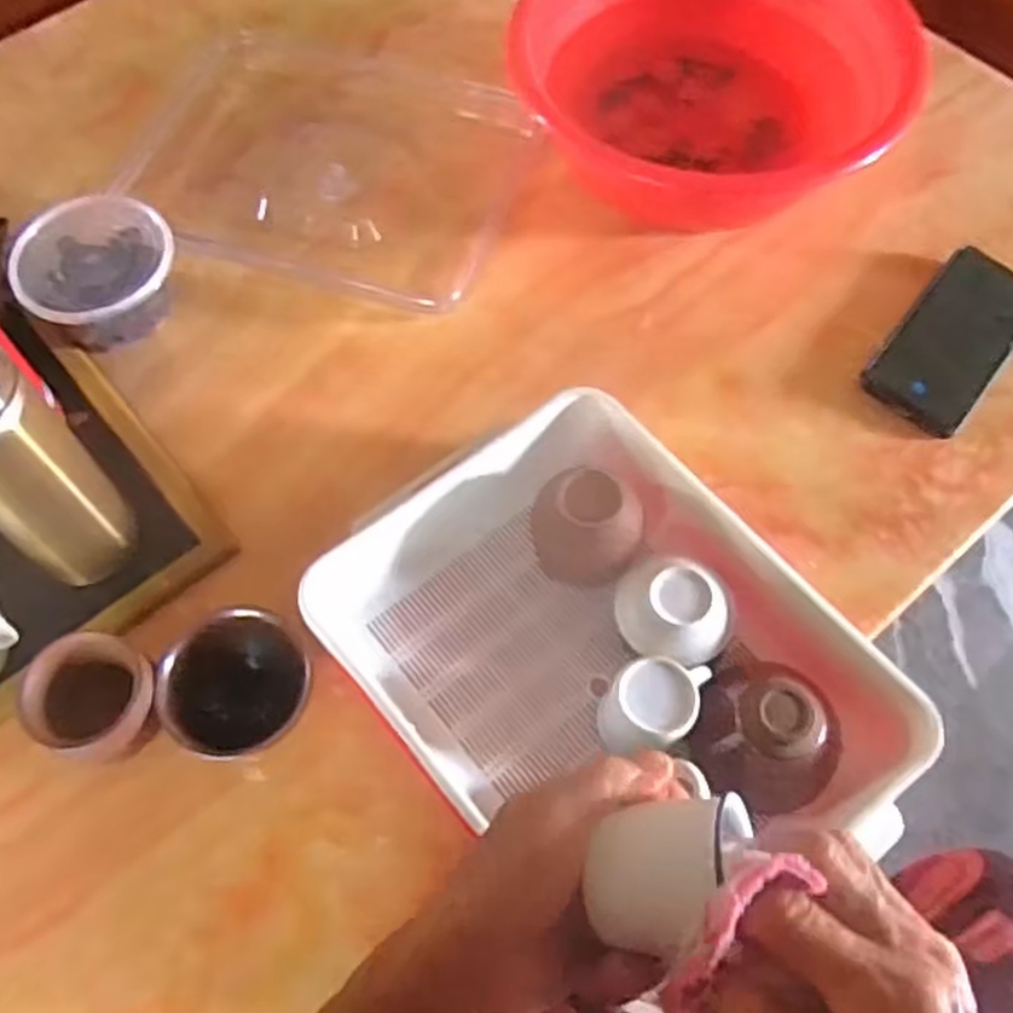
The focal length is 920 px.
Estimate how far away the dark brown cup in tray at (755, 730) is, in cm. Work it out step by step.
Edges: (765, 663), (765, 818)
Real span ~ 8.8 cm
Apparent span = 818 - 663 = 155 px
Distance = focal length * real span / apparent span = 920 * 8.8 / 155 = 52.2 cm
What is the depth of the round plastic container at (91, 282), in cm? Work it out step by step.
Edges: (6, 270), (172, 270)
Real span ~ 11.9 cm
Apparent span = 172 - 6 = 166 px
Distance = focal length * real span / apparent span = 920 * 11.9 / 166 = 66.0 cm
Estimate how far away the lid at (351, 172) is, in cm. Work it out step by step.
Edges: (155, 122), (507, 219)
Real span ~ 29.5 cm
Apparent span = sqrt((507 - 155)**2 + (219 - 122)**2) = 365 px
Distance = focal length * real span / apparent span = 920 * 29.5 / 365 = 74.4 cm
